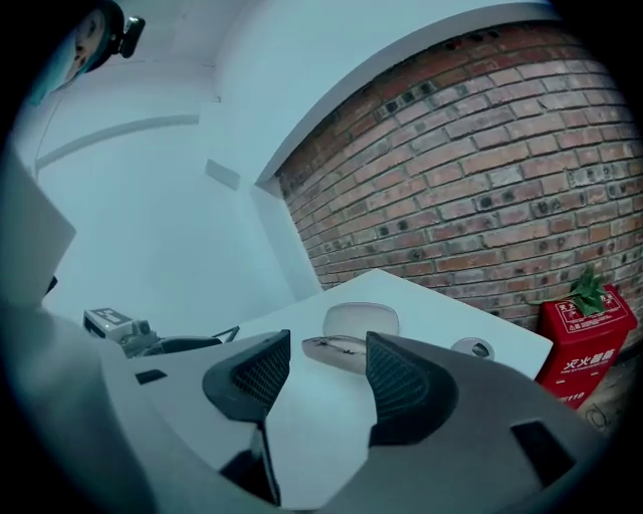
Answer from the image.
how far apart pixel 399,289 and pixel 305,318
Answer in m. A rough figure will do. Straight line: 0.30 metres.
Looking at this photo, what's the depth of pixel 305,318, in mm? Pixel 305,318 sits about 469 millimetres away.
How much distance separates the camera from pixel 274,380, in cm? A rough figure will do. Roughly 7 centimetres from the viewpoint.
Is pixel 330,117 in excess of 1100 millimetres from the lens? No.
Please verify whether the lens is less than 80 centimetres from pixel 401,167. Yes.
